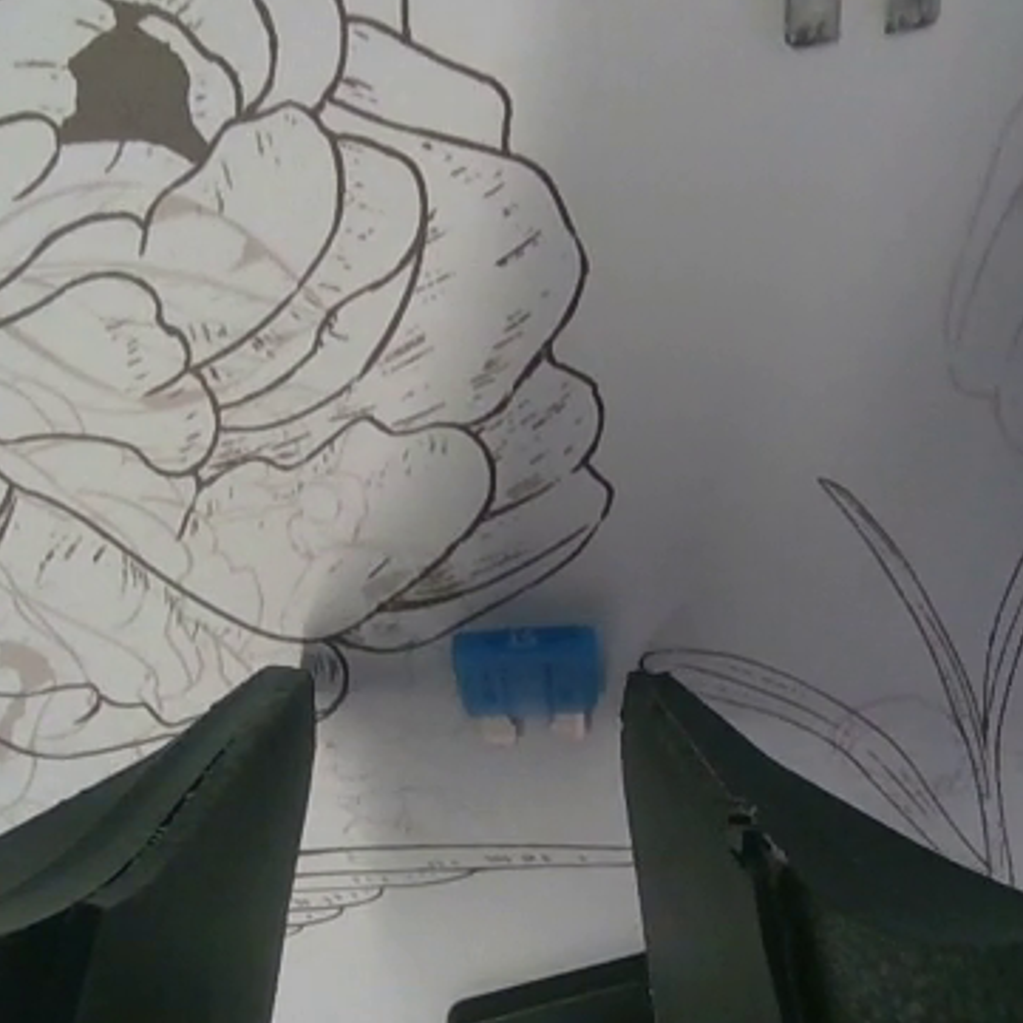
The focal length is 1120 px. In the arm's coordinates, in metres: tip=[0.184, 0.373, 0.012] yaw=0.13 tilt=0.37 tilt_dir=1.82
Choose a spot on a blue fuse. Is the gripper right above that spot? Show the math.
Blue fuse: at (522, 673)
Going straight down, the gripper lands at: (442, 679)
Error right in the image ≈ 0.011 m
Error up in the image ≈ 0.003 m
Image right, in the arm's axes = (cos(yaw), sin(yaw)) = (cos(0.13), sin(0.13)) = (0.992, 0.130)
Image up, in the arm's axes = (-sin(yaw), cos(yaw)) = (-0.130, 0.992)
Move = error right × image right + error up × image up = 0.011 × (0.992, 0.130) + 0.003 × (-0.130, 0.992) = (0.011, 0.004) m
Goal = tip + move = (0.184, 0.373) + (0.011, 0.004) = (0.195, 0.377) m
Length of the move = √(0.011² + 0.004²) = 0.012 m
Lined up (within 0.02 m)? 0.012 < 0.02, so yes
